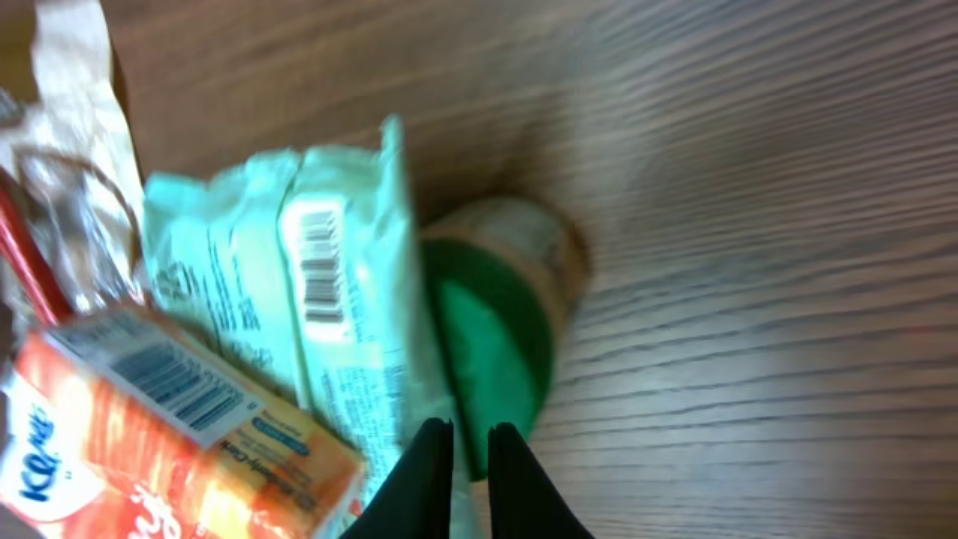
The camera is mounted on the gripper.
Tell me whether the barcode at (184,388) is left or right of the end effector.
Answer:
left
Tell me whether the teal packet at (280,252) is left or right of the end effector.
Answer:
left
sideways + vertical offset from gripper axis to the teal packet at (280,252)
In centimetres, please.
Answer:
4.2 cm left, 3.1 cm up
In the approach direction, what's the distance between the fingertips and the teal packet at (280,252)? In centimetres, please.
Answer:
2.5 cm
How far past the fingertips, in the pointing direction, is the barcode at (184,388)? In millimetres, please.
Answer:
14 mm
